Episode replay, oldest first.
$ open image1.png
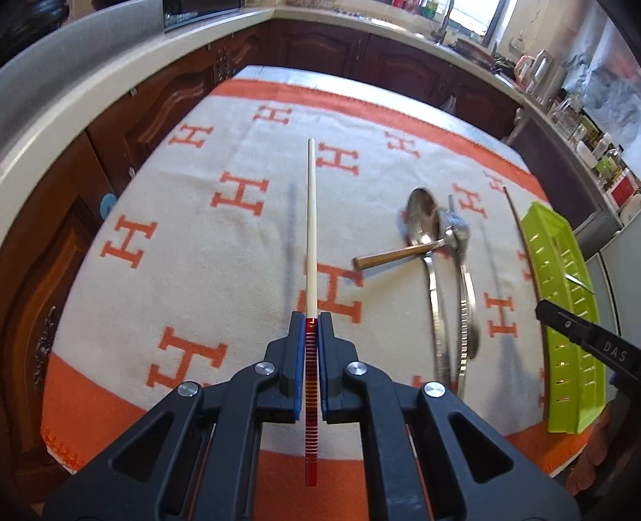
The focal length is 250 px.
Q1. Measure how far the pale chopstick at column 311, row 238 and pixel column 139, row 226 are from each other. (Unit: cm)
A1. 15 cm.

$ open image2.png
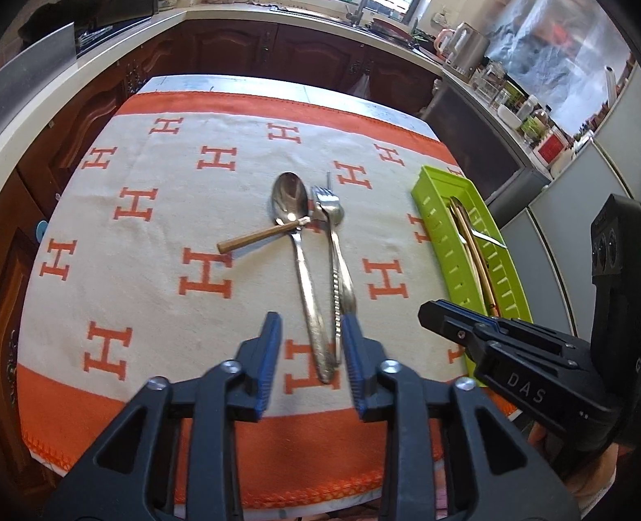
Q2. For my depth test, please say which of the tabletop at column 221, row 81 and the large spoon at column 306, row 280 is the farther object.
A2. The tabletop.

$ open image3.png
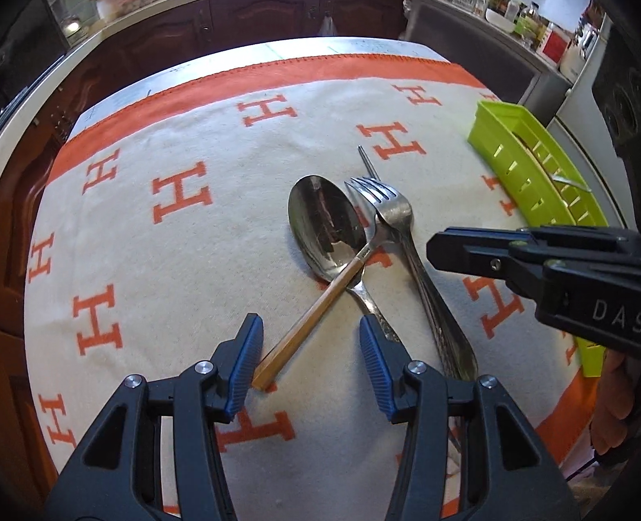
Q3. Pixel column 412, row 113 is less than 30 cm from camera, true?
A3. Yes.

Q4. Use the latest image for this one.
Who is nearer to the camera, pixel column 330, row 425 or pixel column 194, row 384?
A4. Pixel column 194, row 384.

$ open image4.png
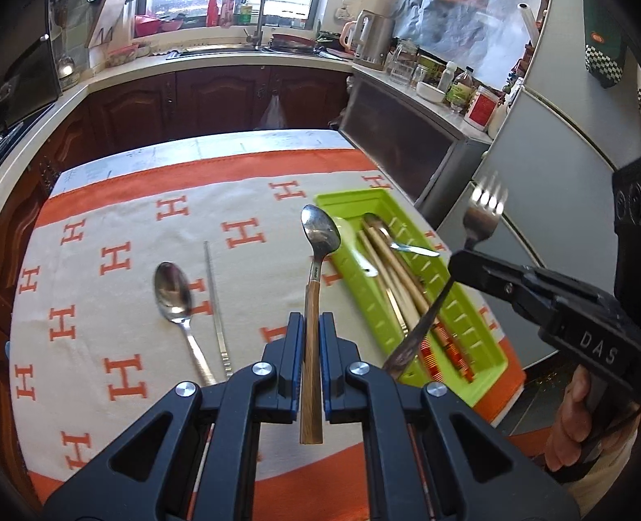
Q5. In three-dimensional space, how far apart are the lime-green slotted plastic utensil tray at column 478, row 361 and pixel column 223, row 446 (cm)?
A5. 31 cm.

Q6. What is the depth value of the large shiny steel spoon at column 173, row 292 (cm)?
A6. 22 cm.

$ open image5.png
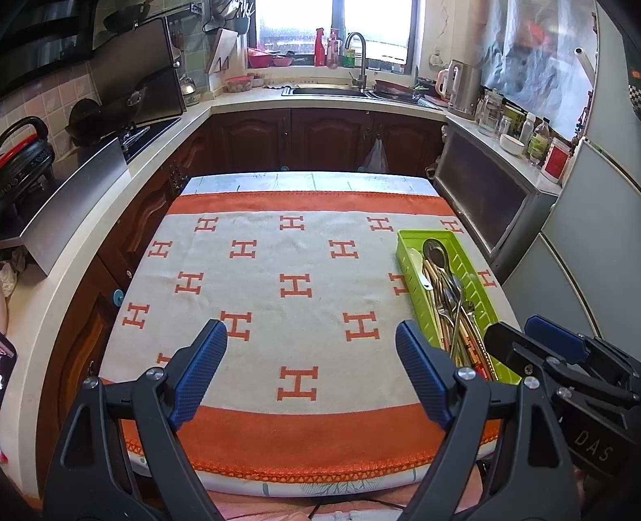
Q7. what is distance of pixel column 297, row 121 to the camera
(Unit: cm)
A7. 95 cm.

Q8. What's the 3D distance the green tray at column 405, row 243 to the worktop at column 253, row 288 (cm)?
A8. 25 cm.

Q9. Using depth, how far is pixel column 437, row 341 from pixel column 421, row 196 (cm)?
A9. 40 cm.

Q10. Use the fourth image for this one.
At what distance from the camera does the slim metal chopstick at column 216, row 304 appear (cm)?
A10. 24 cm.

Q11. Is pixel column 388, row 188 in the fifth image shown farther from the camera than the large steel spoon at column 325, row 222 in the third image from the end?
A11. Yes.

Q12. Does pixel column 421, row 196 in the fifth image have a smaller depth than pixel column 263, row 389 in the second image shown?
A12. No.

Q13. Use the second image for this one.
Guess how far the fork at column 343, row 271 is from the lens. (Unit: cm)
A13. 24 cm.

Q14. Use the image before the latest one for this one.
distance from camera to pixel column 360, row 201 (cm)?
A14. 35 cm.

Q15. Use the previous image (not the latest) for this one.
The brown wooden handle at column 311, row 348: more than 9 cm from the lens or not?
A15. Yes.

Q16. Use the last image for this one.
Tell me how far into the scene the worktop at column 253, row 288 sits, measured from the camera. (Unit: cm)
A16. 37 cm.

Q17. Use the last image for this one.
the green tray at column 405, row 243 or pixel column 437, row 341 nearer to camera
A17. Pixel column 437, row 341.

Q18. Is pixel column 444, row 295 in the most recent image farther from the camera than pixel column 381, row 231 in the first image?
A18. Yes.

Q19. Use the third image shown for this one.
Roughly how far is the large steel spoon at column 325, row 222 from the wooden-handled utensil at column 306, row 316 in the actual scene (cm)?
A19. 5 cm.

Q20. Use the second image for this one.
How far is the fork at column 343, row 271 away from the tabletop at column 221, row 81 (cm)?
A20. 43 cm.

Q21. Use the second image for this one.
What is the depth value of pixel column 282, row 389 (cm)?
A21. 18 cm.

